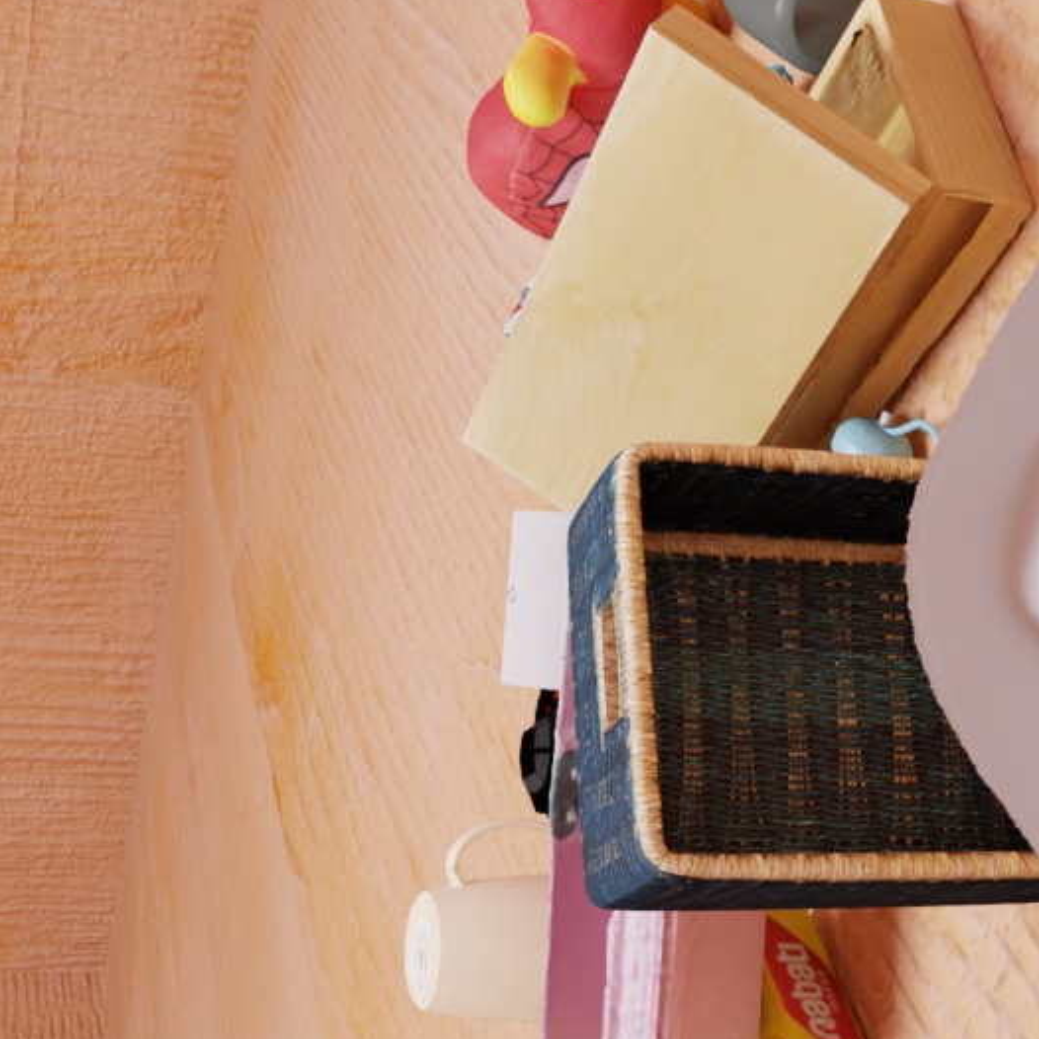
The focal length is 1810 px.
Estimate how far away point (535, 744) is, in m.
1.108
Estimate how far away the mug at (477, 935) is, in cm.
100.0
